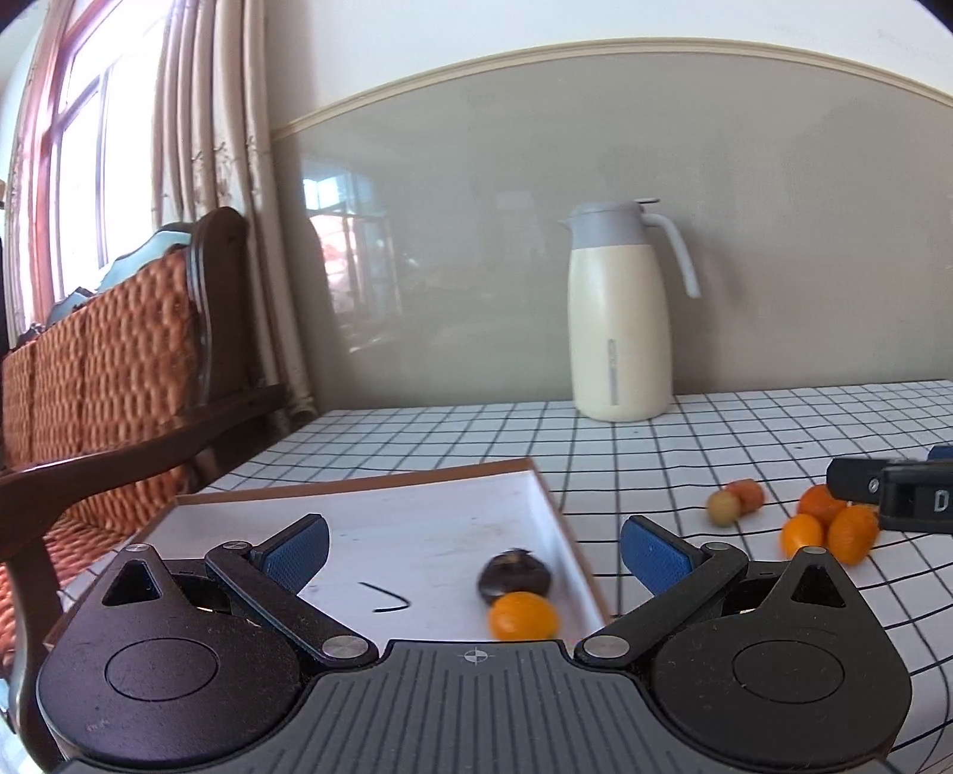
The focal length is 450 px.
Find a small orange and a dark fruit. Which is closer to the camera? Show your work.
Small orange: pixel (521, 614), depth ≈ 21.2 cm
Dark fruit: pixel (514, 571), depth ≈ 24.9 cm
Compare the depths: 21.2 < 24.9
Closer to the camera: small orange
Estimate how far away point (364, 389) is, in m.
0.791
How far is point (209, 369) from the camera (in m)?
0.632
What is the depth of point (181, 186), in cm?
67.0
